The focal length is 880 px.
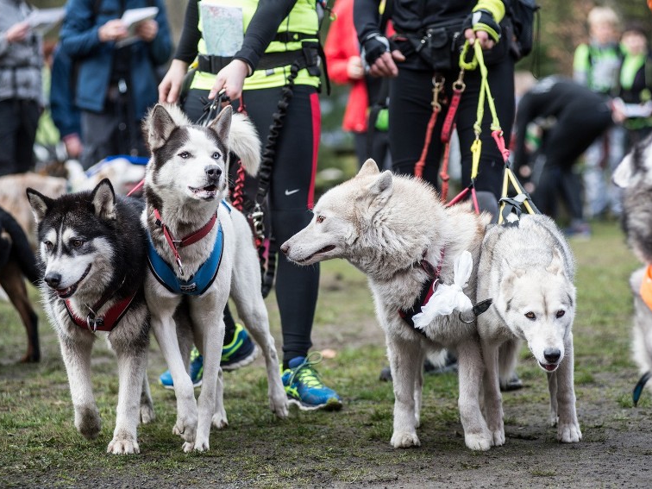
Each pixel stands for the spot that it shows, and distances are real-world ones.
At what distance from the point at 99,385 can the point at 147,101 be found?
327cm

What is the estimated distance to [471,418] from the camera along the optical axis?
12.3 feet

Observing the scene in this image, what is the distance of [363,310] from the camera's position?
8169 mm

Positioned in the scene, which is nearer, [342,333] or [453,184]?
[342,333]

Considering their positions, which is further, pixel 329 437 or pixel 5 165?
pixel 5 165

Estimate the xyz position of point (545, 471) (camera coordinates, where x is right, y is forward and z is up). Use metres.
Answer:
(0.85, 3.38, -0.87)

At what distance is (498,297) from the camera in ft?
11.7

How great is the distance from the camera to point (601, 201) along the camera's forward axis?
16128mm

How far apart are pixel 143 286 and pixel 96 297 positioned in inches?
8.5

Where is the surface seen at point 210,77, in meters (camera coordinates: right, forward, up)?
(-0.60, 4.58, 0.87)

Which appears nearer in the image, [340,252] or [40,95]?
[340,252]

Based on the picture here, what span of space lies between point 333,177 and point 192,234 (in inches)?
520

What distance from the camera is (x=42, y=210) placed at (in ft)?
12.6

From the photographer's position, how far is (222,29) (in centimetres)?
454

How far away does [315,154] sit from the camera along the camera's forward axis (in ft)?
15.6

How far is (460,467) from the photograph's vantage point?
3.50 m

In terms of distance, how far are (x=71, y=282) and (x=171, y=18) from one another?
12.3m

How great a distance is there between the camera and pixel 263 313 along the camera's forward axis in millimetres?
4503

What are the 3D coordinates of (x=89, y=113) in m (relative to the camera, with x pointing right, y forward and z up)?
(-2.10, 7.79, 1.16)

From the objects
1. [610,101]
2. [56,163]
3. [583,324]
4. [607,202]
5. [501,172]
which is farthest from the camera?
[607,202]

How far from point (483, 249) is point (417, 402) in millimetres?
956

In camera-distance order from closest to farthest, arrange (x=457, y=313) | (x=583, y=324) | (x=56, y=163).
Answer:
(x=457, y=313) < (x=583, y=324) < (x=56, y=163)

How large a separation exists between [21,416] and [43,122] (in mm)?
11173
